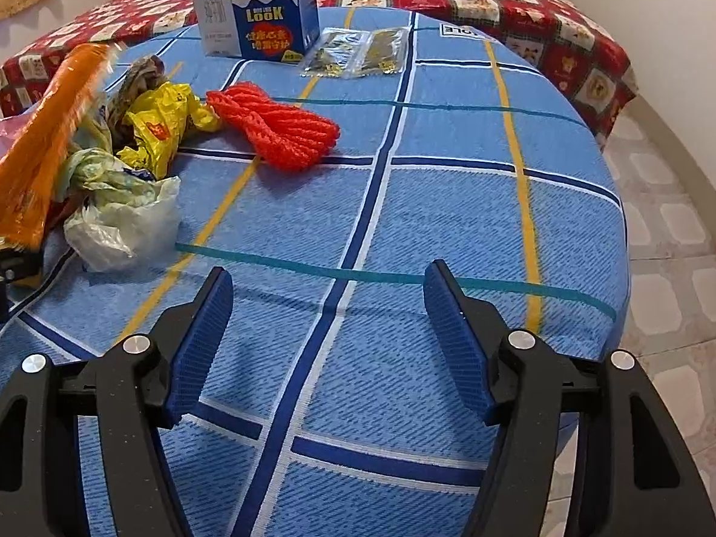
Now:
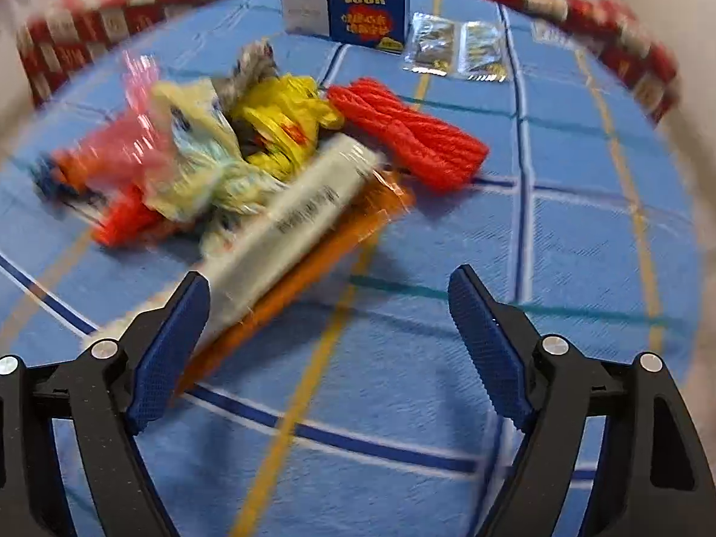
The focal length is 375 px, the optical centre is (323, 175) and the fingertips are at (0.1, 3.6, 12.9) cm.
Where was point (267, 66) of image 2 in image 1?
[150, 77]
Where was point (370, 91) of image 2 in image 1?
[240, 92]
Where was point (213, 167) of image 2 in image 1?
[76, 154]
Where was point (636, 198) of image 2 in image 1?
[519, 165]
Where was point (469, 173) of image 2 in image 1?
[317, 151]
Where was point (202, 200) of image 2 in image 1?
[66, 182]
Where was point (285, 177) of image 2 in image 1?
[141, 166]
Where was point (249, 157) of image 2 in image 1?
[119, 151]
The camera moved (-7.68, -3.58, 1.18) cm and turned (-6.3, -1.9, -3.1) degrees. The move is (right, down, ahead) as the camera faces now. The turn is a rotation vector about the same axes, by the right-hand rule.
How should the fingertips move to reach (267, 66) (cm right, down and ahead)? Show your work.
Match in image 1: (150, 77)
Lens distortion: too large to triangulate
Depth ≈ 22.8 cm
Right of the camera ≈ -3.6 cm
Down from the camera ≈ -6.9 cm
Offset = (right, down, depth) - fingertips = (-3.6, -6.9, 22.8) - (0.1, 3.6, 12.9) = (-3.7, -10.5, 9.9) cm
Between the fingers? no
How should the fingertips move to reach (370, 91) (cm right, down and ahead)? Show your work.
Match in image 1: (240, 92)
Lens distortion: small
Corrected for the turn = (240, 92) rotated by (6.3, 1.9, 3.1) degrees = (256, 44)
Shift in x = 256 - 370 = -114 px
Pixels from centre = 256 - 323 = -67 px
Depth = (focal length · move right - pixels from centre · move ahead) / shift = (375 · (-7.68) - (-67) · 1.18) / (-114) = (-2880 - (-79.06)) / (-114) = -2800.94 / (-114) = 24.6 cm
Right of the camera = (x - centre x) · depth / focal length = (370 - 323) · 24.6 / 375 = 3.1 cm
Down from the camera = (y - centre y) · depth / focal length = (91 - 175) · 24.6 / 375 = -5.5 cm
Offset = (right, down, depth) - fingertips = (3.1, -5.5, 24.6) - (0.1, 3.6, 12.9) = (3.0, -9.1, 11.7) cm
Between the fingers? no
